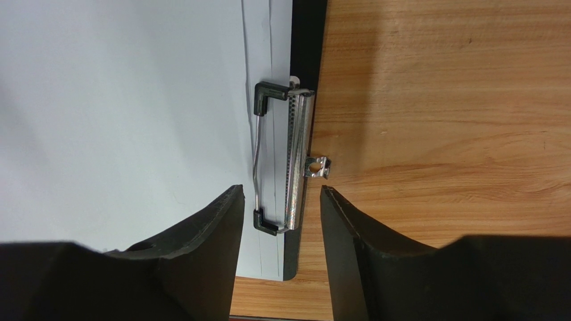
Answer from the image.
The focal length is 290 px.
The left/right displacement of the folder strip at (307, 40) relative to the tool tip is 12 mm to the right.
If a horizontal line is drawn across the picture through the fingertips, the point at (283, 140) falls above it.
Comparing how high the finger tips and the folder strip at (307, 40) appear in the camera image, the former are lower.
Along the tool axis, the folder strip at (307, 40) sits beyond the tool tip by 37 mm.
